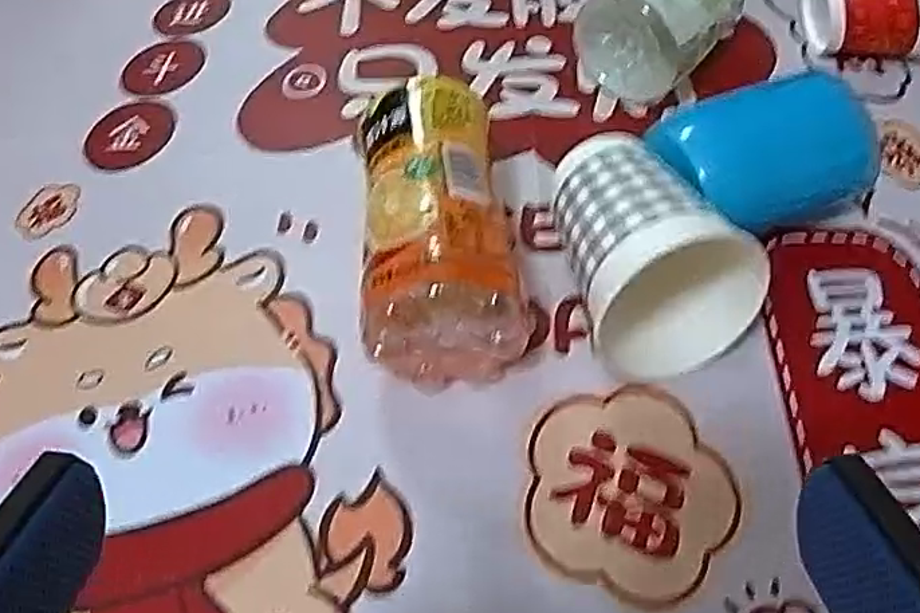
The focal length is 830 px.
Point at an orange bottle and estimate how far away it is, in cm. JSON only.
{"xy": [435, 238], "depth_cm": 29.8}
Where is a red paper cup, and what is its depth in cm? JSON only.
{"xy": [877, 7], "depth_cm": 44.0}
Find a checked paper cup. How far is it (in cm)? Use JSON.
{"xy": [656, 251], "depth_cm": 27.9}
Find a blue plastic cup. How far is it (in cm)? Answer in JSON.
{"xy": [770, 150], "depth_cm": 33.9}
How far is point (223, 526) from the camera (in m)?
0.28
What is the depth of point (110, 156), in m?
0.43
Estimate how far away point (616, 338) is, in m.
0.31
